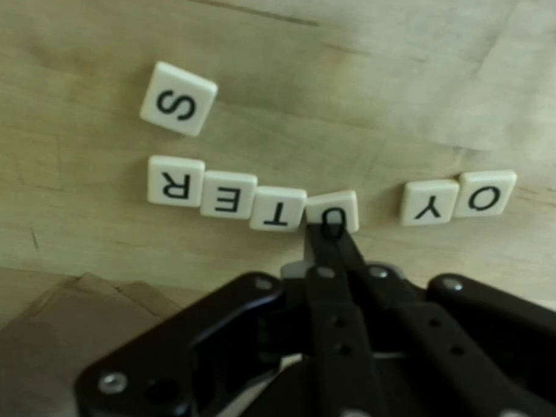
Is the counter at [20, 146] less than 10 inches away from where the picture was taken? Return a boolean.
true

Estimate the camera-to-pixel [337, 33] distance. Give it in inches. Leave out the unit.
5.0

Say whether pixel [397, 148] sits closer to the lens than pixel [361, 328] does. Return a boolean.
false

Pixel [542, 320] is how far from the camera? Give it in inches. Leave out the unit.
4.3

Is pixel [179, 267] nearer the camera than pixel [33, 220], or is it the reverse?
pixel [33, 220]

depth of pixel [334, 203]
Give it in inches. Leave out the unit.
6.4

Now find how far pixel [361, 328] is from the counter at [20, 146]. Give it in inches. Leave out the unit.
4.7

